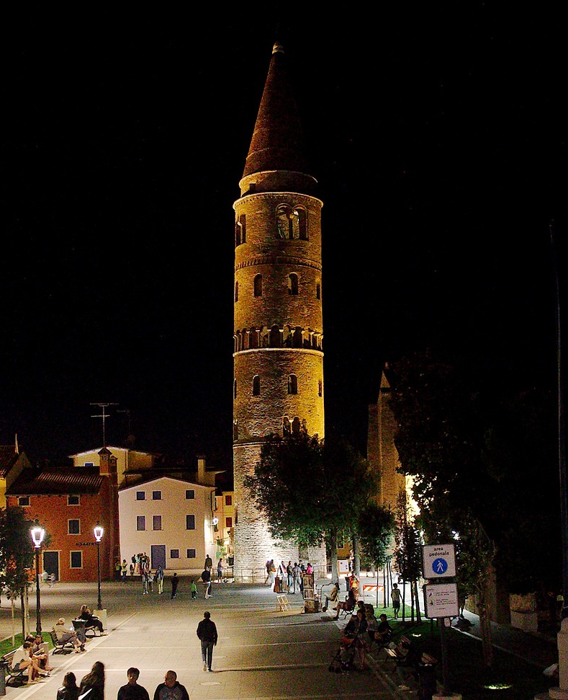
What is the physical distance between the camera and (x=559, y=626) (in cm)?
3249

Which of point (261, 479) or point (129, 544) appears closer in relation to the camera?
point (261, 479)

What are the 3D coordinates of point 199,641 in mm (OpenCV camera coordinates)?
(-2728, 9403, 32224)

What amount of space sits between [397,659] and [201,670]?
511cm

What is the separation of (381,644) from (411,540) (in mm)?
9308

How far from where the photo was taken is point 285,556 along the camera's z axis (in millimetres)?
66090

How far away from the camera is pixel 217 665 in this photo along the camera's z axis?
27319 mm

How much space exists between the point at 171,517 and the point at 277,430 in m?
15.6

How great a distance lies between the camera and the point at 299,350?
68312mm

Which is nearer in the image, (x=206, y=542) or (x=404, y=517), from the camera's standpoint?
(x=404, y=517)

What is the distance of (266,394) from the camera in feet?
222

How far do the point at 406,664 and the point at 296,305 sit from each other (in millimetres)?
46088

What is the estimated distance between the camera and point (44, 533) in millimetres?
33714

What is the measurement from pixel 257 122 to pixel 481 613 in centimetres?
5266

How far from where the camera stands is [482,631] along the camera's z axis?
83.3 ft

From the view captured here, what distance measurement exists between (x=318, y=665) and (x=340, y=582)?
37211mm

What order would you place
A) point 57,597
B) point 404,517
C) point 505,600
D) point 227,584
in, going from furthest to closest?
1. point 227,584
2. point 57,597
3. point 404,517
4. point 505,600

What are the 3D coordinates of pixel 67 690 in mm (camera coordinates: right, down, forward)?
(-3605, 5661, 16534)

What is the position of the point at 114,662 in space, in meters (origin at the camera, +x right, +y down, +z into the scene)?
(-4.72, 8.66, 27.60)

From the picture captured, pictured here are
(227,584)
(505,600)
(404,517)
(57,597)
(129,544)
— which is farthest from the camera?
(129,544)

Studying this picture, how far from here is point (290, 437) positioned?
62915 mm

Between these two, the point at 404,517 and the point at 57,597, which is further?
the point at 57,597

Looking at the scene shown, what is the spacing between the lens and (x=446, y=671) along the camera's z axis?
56.3 feet
